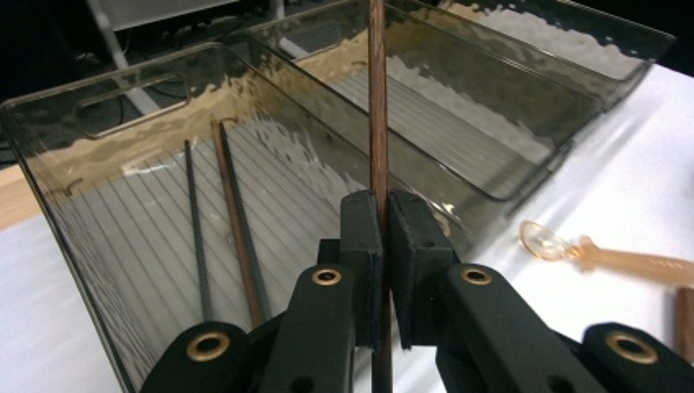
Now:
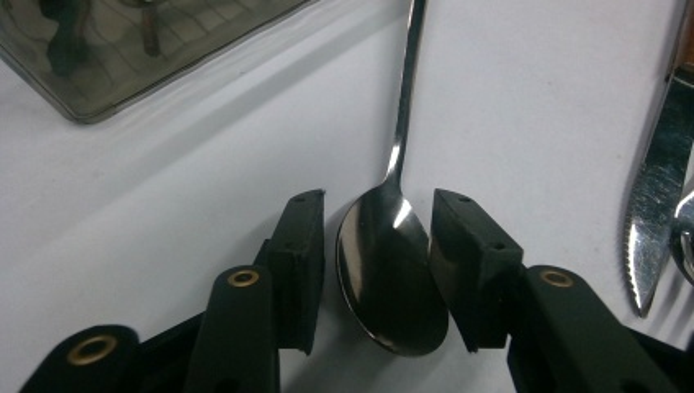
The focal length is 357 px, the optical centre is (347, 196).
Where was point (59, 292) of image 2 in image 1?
out of view
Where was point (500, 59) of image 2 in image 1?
out of view
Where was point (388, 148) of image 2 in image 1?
out of view
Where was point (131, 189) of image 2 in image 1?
out of view
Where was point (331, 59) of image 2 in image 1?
out of view
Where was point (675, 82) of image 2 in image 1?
out of view
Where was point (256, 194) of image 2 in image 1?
out of view
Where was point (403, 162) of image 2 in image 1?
out of view
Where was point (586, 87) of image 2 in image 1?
out of view
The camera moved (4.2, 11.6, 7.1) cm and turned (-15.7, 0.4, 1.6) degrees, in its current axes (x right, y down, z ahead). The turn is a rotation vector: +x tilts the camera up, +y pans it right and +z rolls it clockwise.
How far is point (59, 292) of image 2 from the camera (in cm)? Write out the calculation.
Same point in image 1: out of view, so can't triangulate
Depth by eye ~ 10.4 cm
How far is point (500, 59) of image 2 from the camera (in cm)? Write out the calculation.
Same point in image 1: out of view, so can't triangulate
Depth by eye ~ 15.3 cm
